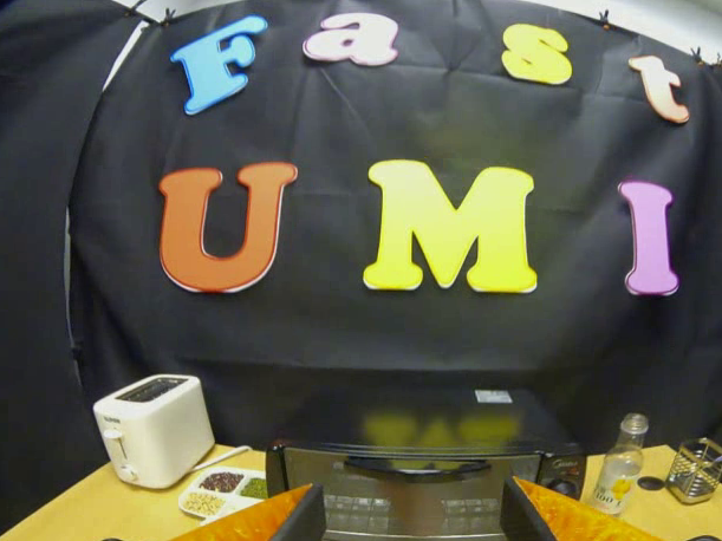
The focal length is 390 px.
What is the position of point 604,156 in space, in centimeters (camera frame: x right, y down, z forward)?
(51.7, -31.4, 67.8)

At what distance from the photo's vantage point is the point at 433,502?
0.298 meters

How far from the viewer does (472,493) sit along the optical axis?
29.2 centimetres

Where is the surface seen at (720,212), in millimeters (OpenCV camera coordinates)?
(836, -213, 589)

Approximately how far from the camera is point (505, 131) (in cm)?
70.9

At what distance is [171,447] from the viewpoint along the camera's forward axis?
0.461 metres

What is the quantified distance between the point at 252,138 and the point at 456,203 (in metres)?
0.448

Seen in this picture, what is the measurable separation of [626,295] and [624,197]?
0.244 m

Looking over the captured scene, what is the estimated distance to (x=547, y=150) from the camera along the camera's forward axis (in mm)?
697

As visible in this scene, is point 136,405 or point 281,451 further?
point 136,405

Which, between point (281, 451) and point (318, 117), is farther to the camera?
point (318, 117)

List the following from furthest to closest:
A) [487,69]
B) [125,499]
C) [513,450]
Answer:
1. [487,69]
2. [125,499]
3. [513,450]

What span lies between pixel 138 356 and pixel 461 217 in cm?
73.5

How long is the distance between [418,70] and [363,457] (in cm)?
82.5

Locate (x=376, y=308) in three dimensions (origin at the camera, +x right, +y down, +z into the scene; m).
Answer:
(0.027, 0.078, 0.677)

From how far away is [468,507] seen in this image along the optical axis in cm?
29.2

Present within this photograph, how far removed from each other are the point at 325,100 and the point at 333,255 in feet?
1.258

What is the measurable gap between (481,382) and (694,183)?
751 mm

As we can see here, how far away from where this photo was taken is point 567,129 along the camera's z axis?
69.8 centimetres

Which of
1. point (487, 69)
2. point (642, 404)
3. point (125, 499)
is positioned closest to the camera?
point (125, 499)

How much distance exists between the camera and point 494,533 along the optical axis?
28.6cm

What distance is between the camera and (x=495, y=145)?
70.7 cm
